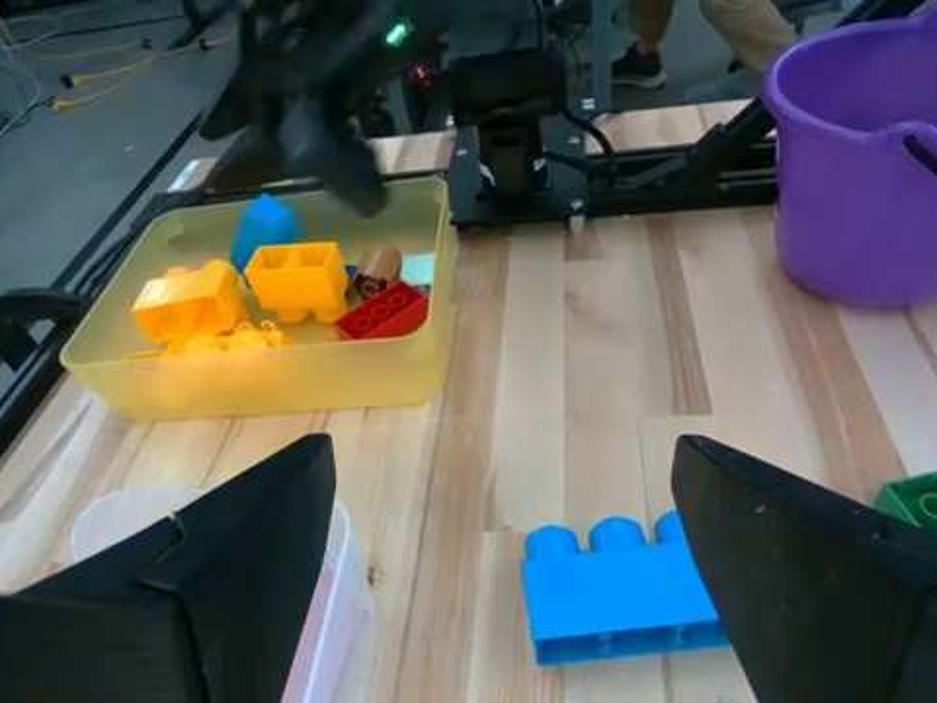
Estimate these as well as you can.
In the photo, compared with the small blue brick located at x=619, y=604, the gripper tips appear higher.
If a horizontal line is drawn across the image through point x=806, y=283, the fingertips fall below it.
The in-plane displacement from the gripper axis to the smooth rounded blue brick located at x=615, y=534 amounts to 3 inches to the right and 5 inches down.
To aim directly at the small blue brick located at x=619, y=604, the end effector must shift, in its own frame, down.
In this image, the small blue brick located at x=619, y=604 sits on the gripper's right.
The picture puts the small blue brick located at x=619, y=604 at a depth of 11 inches.
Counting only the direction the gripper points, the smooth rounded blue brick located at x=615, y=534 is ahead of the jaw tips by 6 inches.
